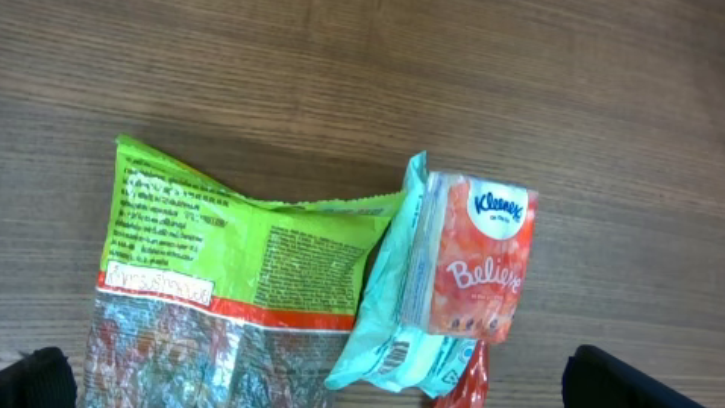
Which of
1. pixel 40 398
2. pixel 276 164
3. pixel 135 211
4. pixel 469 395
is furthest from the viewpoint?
pixel 469 395

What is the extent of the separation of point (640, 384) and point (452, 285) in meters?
0.142

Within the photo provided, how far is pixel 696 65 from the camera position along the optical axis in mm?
359

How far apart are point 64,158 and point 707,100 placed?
41.3 centimetres

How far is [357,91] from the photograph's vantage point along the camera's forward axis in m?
0.274

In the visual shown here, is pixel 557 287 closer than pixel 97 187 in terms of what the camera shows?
No

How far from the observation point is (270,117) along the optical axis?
258mm

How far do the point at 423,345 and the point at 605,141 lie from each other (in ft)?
0.619

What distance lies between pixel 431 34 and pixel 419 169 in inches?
3.44

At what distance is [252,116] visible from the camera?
0.836ft

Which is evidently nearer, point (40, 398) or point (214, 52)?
point (40, 398)

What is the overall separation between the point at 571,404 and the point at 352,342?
15.8 cm

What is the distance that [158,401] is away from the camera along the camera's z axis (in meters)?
0.225

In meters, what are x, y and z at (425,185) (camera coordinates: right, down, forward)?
(0.031, -0.009, 0.250)

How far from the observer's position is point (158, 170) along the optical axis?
0.708ft

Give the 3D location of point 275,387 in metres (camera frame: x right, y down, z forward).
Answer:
(-0.043, 0.089, 0.237)

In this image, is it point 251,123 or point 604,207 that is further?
point 604,207

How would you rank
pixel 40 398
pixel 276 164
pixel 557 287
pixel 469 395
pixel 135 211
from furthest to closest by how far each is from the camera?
pixel 557 287
pixel 469 395
pixel 276 164
pixel 135 211
pixel 40 398

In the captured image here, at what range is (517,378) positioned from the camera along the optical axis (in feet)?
1.050

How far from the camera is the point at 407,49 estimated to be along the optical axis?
0.283m

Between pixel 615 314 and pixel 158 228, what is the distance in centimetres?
29.8

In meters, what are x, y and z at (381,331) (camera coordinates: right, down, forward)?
(0.009, 0.063, 0.246)

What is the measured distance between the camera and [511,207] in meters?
0.230
